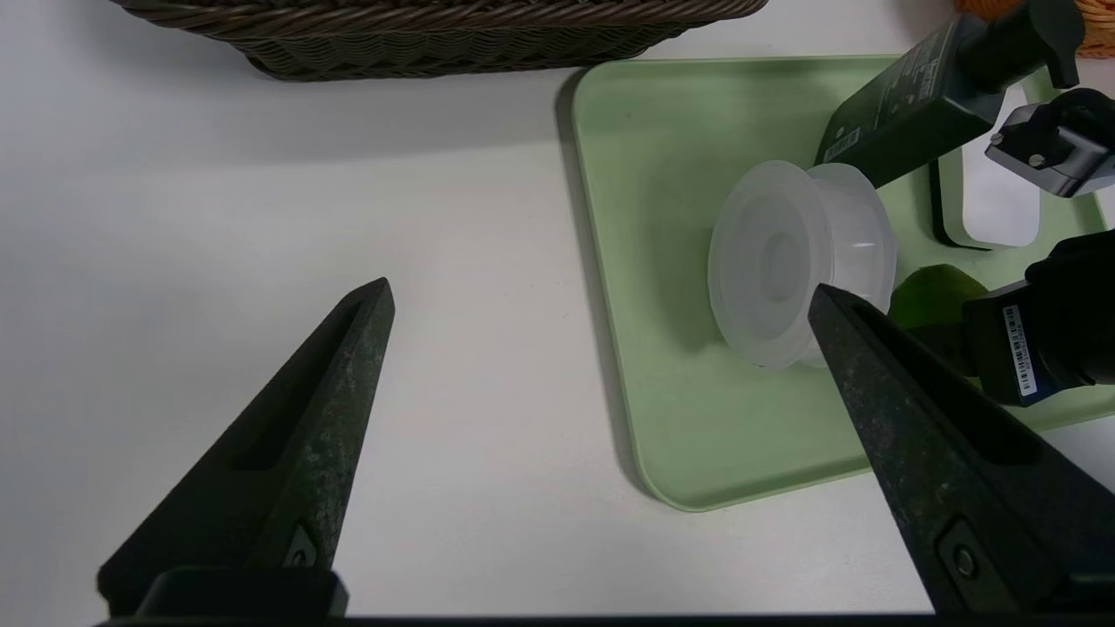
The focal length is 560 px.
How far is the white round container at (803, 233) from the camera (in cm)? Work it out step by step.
Actual span ≈ 8.8 cm
Opposite edges: (798, 361), (806, 171)
Span in pixels = √((806 − 798)² + (361 − 171)²) = 190 px
Depth = focal length × actual span ÷ span in pixels = 560 × 8.8 ÷ 190 = 25.9 cm
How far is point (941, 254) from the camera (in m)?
0.378
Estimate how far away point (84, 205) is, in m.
0.279
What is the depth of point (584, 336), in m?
0.318
